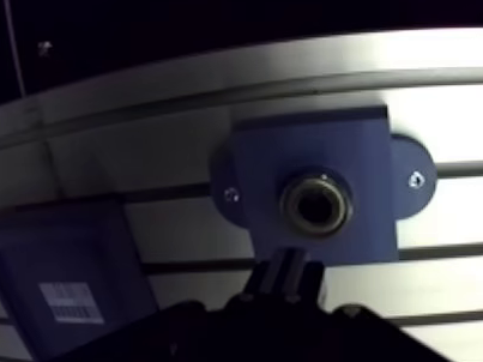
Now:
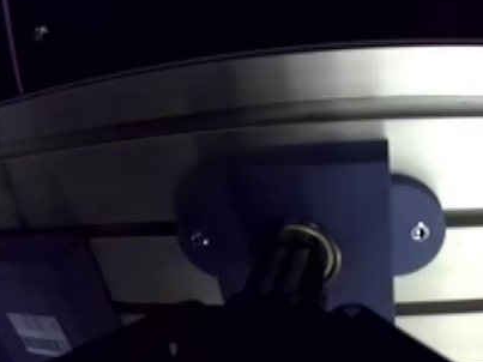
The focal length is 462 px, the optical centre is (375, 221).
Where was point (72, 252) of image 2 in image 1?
[112, 214]
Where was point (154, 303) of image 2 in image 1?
[182, 263]
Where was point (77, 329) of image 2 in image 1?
[108, 295]
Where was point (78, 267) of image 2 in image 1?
[117, 228]
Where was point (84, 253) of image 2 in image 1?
[122, 216]
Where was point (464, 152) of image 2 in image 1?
[447, 114]
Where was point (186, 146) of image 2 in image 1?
[219, 117]
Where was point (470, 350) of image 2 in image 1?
[462, 293]
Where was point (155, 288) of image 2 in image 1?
[185, 246]
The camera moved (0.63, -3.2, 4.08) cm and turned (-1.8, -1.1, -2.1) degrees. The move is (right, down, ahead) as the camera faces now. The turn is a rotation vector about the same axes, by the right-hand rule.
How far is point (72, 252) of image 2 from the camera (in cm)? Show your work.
In image 1: (112, 214)
Lens distortion: too large to triangulate
Depth ≈ 19.2 cm
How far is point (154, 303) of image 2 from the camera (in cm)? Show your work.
In image 1: (182, 263)
Lens distortion: too large to triangulate
Depth ≈ 23.1 cm
